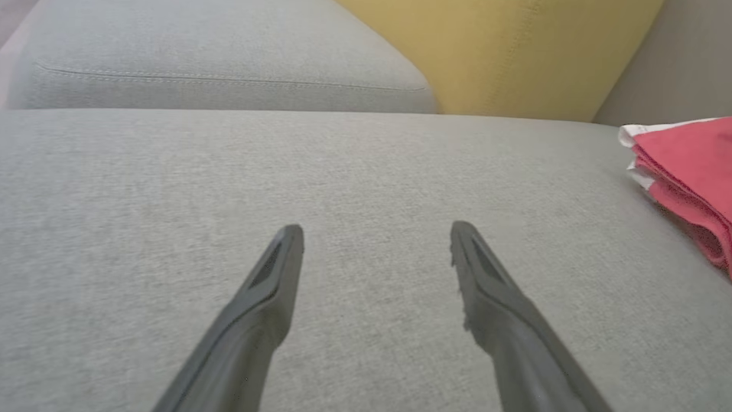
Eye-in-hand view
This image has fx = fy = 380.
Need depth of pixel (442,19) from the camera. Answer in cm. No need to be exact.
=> The camera is 64 centimeters from pixel (442,19).
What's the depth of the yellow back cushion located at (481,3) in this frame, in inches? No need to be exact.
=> Somewhere near 22 inches.
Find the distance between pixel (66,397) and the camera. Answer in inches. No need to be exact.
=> The depth is 5 inches.
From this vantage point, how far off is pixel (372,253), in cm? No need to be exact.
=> About 19 centimeters from the camera.
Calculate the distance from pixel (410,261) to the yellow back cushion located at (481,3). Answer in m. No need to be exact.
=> approx 0.52 meters
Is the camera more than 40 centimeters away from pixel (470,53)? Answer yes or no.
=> yes
